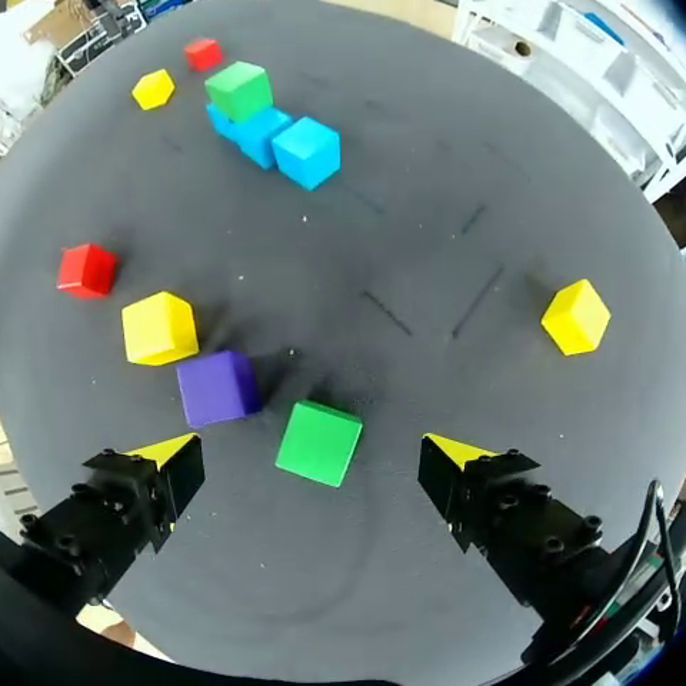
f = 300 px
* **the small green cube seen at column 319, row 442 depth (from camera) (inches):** 4.6
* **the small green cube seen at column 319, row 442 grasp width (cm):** 2.9
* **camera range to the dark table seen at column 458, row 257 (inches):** 6.2
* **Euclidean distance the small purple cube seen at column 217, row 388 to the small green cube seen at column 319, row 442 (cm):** 5.0
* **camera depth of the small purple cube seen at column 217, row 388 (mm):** 126
